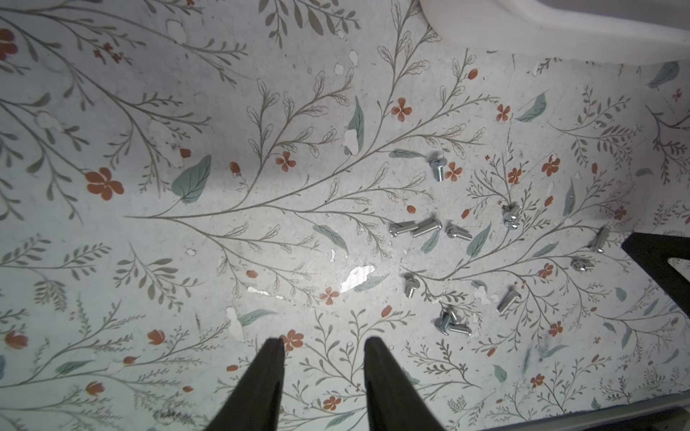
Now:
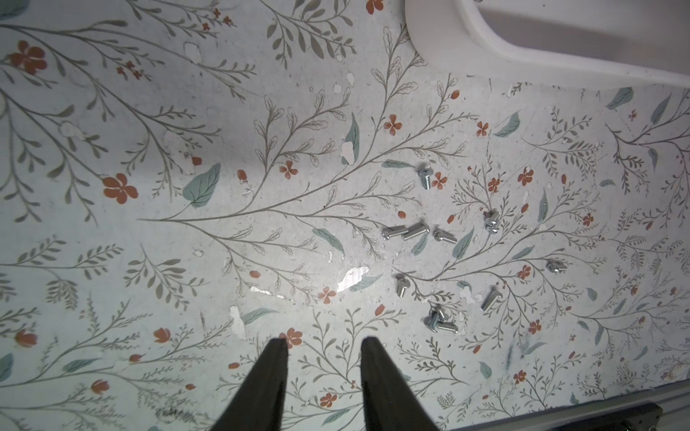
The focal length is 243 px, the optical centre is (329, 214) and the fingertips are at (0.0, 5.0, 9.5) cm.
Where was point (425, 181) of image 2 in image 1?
[437, 172]
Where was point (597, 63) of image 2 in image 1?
[648, 28]
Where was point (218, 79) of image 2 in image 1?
[205, 61]
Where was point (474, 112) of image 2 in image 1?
[494, 94]
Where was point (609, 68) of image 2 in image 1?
[662, 35]
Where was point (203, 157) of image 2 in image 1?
[193, 149]
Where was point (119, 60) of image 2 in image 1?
[95, 41]
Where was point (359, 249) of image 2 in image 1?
[364, 247]
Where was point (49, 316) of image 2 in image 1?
[38, 318]
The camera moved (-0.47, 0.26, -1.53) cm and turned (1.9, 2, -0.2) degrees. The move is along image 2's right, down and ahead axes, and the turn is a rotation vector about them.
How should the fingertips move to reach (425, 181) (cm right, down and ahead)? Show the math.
In image 1: (437, 172)
Lens distortion: small
Corrected for the turn = (437, 172) rotated by (-1.9, -2, 0.2) degrees = (427, 181)
Shift in x = 427 - 425 = 2 px, too small to triangulate
Depth by eye ≈ 19.4 cm
Right of the camera ≈ 7.8 cm
Down from the camera ≈ -2.5 cm
Offset = (right, down, depth) - fingertips = (7.8, -2.5, 19.4) - (0.0, 5.0, 9.5) = (7.8, -7.5, 9.9) cm
Between the fingers? no
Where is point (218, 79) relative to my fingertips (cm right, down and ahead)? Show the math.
In image 1: (205, 61)
Lens distortion: small
Corrected for the turn = (205, 61) rotated by (-1.9, -2, 0.2) degrees = (197, 69)
Shift in x = 197 - 218 = -21 px
Pixels from centre = 197 - 329 = -132 px
Depth = (focal length · move right - pixels from centre · move ahead) / shift = (243 · (-0.47) - (-132) · (-1.53)) / (-21) = (-114.21 - 201.96) / (-21) = -316.17 / (-21) = 15.1 cm
Right of the camera ≈ -6.8 cm
Down from the camera ≈ -7.9 cm
Offset = (right, down, depth) - fingertips = (-6.8, -7.9, 15.1) - (0.0, 5.0, 9.5) = (-6.8, -12.9, 5.6) cm
Between the fingers? no
